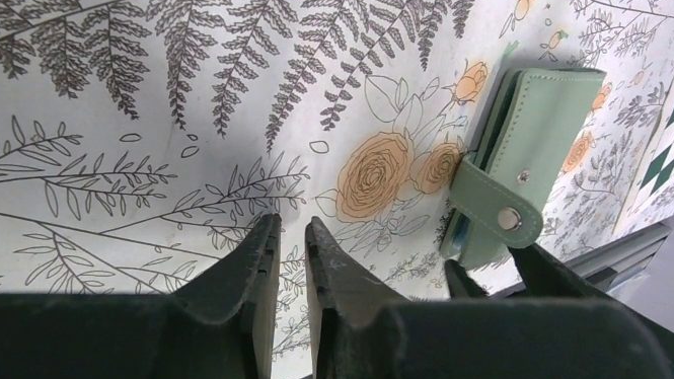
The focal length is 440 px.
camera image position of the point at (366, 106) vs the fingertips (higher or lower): Higher.
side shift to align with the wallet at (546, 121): Right 11.8 centimeters.
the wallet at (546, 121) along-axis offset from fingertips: 6.5 centimeters.
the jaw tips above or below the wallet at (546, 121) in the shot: Below.
